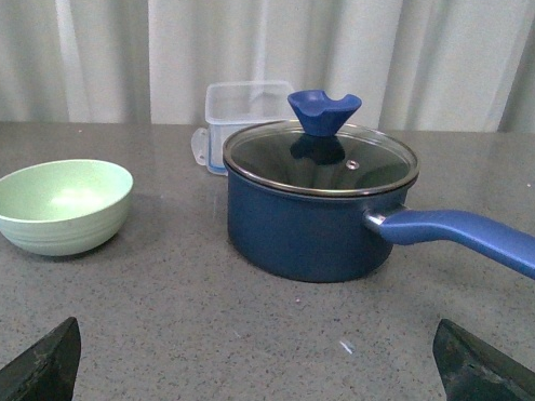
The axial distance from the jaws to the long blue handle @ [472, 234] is 5.9 inches.
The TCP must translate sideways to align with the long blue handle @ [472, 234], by 5.9 inches to the right.
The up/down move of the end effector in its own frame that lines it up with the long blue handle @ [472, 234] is 2.4 inches down.
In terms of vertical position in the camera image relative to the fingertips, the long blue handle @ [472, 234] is further up.
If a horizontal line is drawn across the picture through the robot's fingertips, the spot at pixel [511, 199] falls above it.
